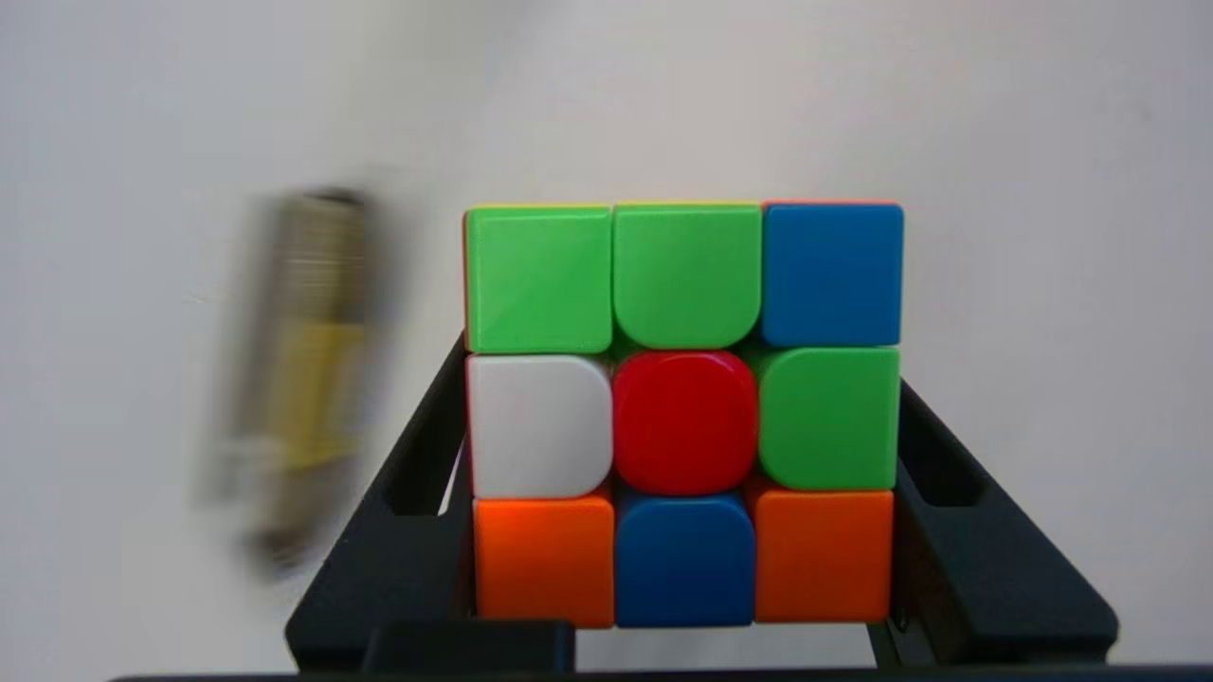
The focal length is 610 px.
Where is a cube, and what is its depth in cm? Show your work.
Position in the image: (685, 415)
Edges: (684, 350), (684, 494)
Apparent size = 494 − 350 = 144 px
Real size ≈ 2.0 cm
Distance from the camera = focal length × real size ÷ apparent size = 610 × 2.0 ÷ 144 = 8.5 cm
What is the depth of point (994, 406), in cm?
18.3
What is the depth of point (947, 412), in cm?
18.4
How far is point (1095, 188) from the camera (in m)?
0.18
